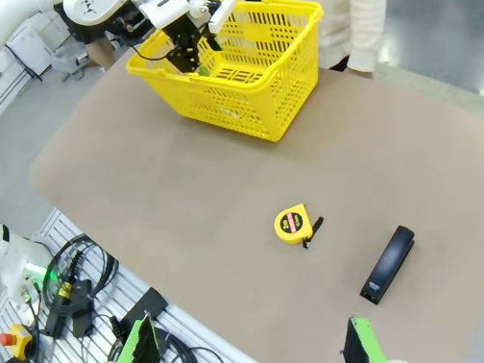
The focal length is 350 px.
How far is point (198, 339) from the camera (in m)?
0.65
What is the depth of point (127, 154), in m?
0.90
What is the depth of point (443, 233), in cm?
48.1
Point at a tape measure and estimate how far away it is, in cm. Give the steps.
Position in the image: (293, 229)
Edges: (278, 214), (313, 233)
Apparent span = √((313 - 278)² + (233 - 214)²) = 40 px
Real span ≈ 6.8 cm
Distance from the camera = focal length · real span / apparent span = 350 · 6.8 / 40 = 59.5 cm
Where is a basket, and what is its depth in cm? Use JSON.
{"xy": [240, 95], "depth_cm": 54.3}
